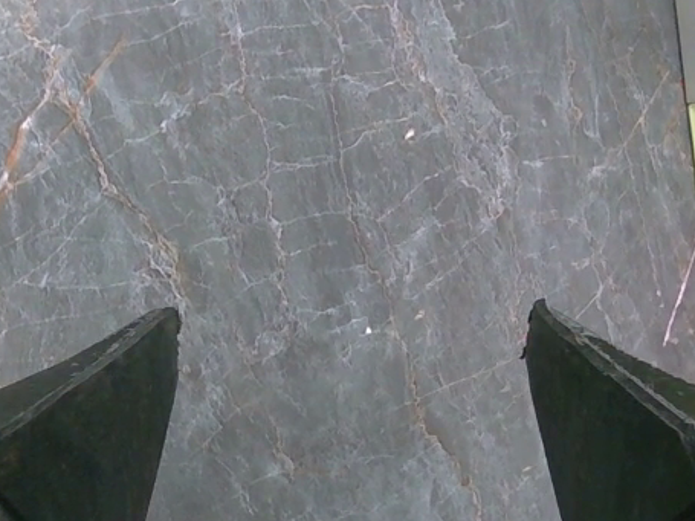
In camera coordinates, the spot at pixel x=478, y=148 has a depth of 280 mm.
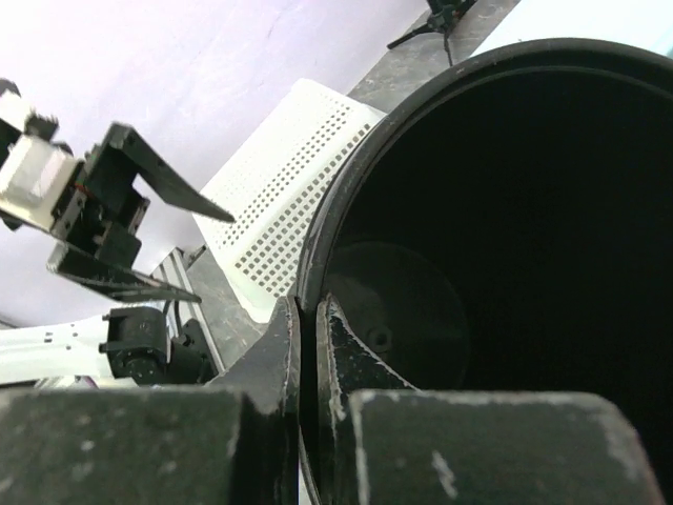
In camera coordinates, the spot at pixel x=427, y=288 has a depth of 227 mm.
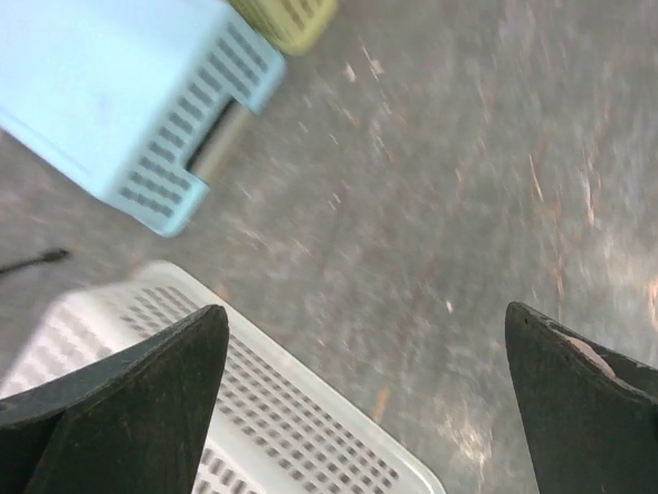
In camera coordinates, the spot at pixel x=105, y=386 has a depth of 88 mm.
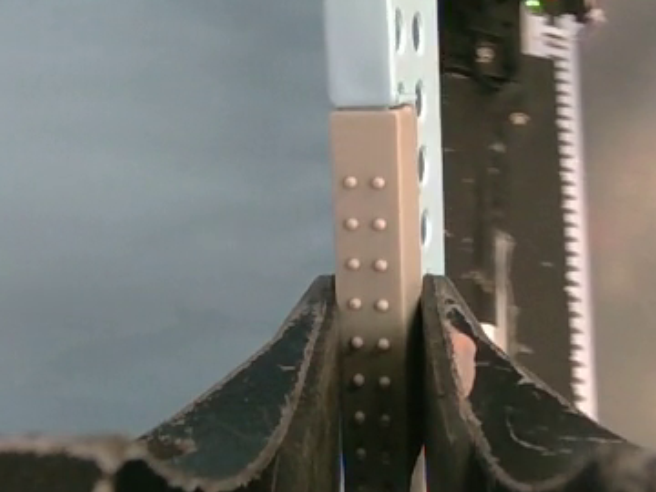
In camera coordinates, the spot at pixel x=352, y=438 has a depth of 131 mm.
